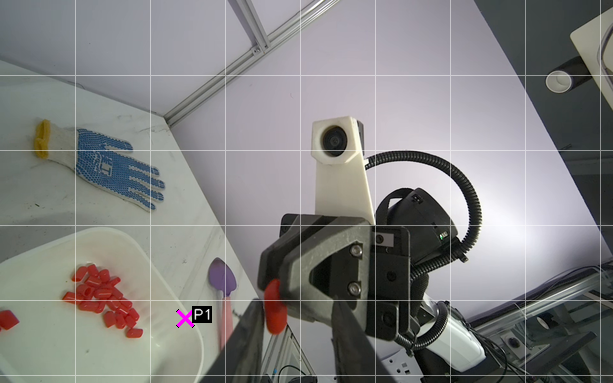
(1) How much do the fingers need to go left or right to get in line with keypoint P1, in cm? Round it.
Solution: The sideways correction needed to align the end effector with keypoint P1 is 18 cm to the left.
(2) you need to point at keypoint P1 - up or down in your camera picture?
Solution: Seen from the hand camera, aiming at keypoint P1 calls for a shift down.
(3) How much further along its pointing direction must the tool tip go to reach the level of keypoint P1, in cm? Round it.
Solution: Measured along the approach axis, the fingertips are short of keypoint P1 by 16 cm.
